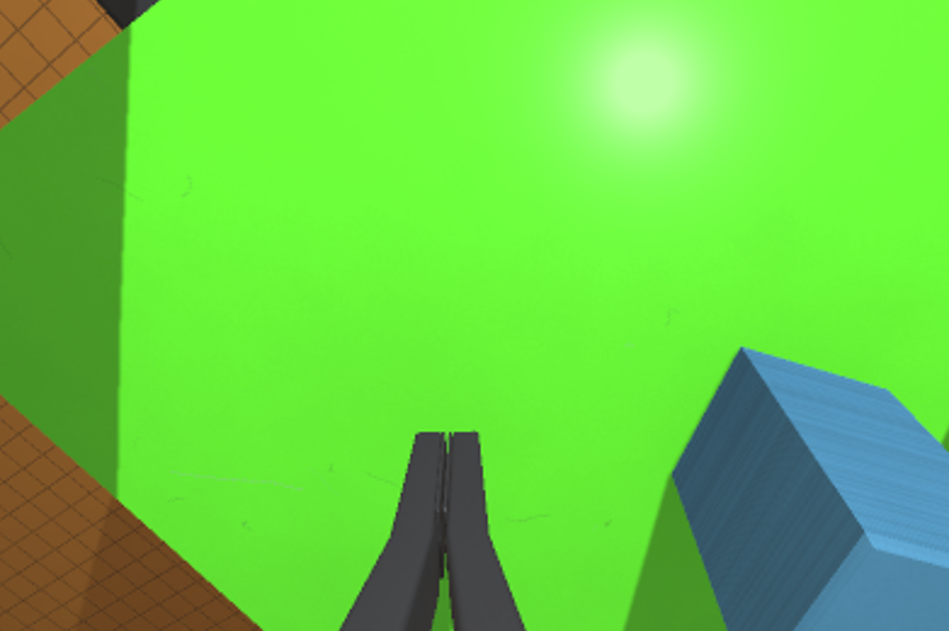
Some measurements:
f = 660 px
Q: Do you know how far the fingertips are from the block located at (855, 549)? Use cm. Number only.
A: 7.8
Q: Up-down offset from the TCP line to the spot at (241, 280), per the wrist camera? Use cm. Number only. Count up as positive.
A: +3.8
Q: Can you see if the spot at (241, 280) is left of the fingertips? Answer yes or no.
A: Yes.
Q: What is the forward (approach-axis) distance from the jaw tips to the spot at (241, 280)? Use cm. Number only.
A: 1.3
